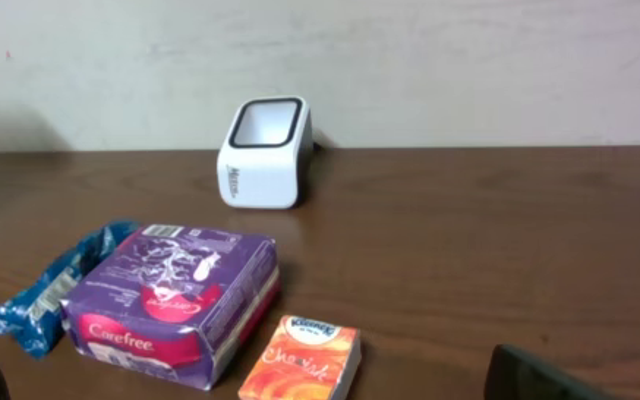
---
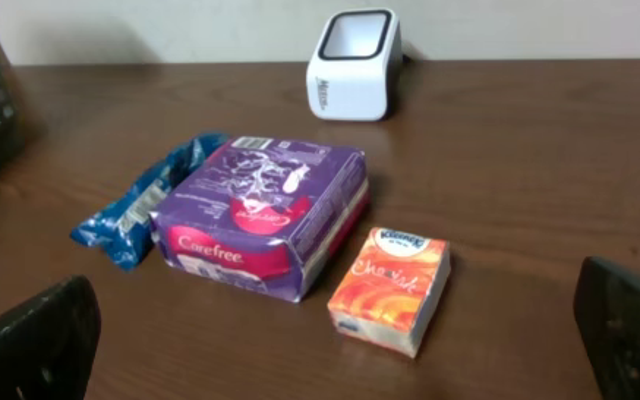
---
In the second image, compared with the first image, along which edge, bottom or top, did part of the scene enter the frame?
Bottom
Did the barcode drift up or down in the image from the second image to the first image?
Down
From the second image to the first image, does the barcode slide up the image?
No
